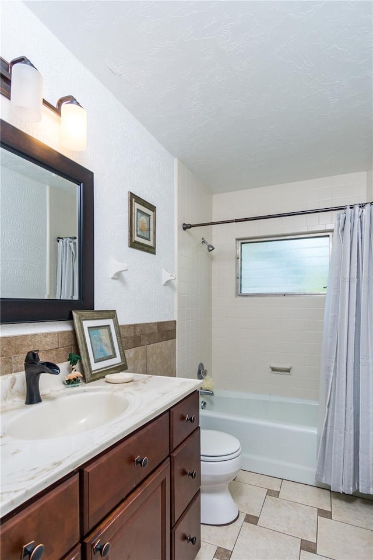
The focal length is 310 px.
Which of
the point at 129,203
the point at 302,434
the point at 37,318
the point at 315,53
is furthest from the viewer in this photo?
the point at 302,434

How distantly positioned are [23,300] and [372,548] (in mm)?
2091

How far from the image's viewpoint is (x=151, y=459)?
3.48 feet

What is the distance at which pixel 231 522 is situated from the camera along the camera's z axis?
1.79 m

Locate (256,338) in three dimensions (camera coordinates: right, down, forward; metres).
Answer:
(0.71, 0.59, 3.15)

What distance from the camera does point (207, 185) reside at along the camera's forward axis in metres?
3.12

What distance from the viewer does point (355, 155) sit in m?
2.46

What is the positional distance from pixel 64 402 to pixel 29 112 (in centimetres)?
105

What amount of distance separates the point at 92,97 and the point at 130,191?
1.71 feet

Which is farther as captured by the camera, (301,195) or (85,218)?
(301,195)

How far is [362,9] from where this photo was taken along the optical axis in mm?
1229

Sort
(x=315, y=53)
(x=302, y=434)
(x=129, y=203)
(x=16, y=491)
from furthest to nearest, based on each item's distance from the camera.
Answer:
1. (x=302, y=434)
2. (x=129, y=203)
3. (x=315, y=53)
4. (x=16, y=491)

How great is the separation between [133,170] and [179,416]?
1.44 meters

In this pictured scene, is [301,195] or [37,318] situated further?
[301,195]

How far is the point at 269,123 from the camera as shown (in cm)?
202

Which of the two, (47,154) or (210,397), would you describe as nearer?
(47,154)

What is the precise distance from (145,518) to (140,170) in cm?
179

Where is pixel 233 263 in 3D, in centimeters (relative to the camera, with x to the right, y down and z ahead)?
(50, -18, 329)

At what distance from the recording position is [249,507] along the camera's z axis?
1924 millimetres

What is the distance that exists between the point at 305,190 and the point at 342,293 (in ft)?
4.28

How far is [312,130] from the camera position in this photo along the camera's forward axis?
2.10 m

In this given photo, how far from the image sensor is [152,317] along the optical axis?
82.7 inches

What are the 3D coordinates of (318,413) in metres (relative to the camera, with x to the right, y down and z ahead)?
(0.92, 0.93, 2.16)
